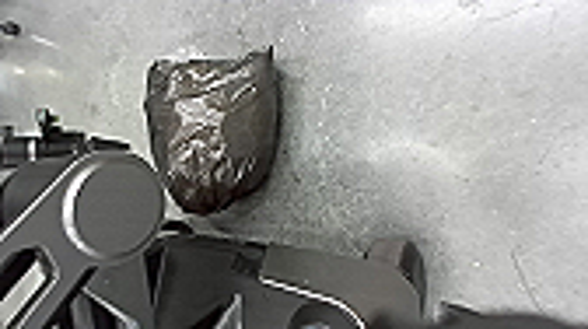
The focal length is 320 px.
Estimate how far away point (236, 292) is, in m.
0.424
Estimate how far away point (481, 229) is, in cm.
50.4
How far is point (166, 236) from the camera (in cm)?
64.0
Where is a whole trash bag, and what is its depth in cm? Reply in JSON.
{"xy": [211, 131], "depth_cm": 57.8}
